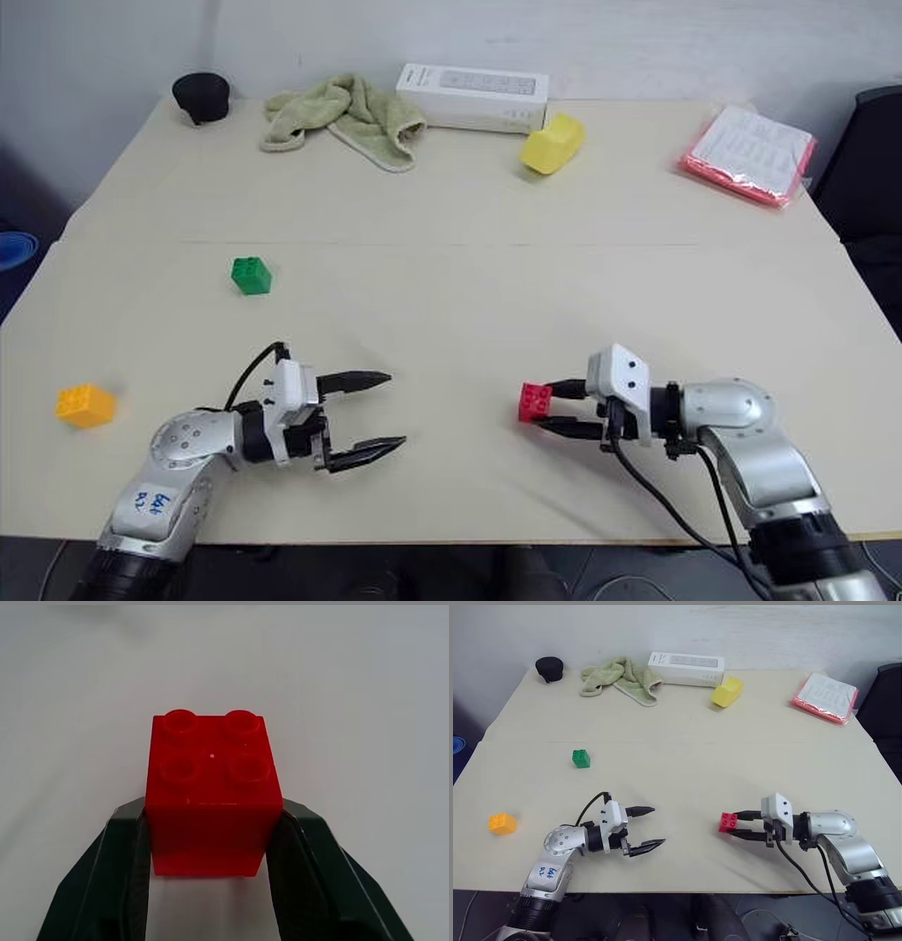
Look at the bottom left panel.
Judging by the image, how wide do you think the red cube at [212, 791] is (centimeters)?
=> 3.1
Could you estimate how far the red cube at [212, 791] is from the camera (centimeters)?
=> 7.7
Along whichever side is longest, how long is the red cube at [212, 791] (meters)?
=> 0.046
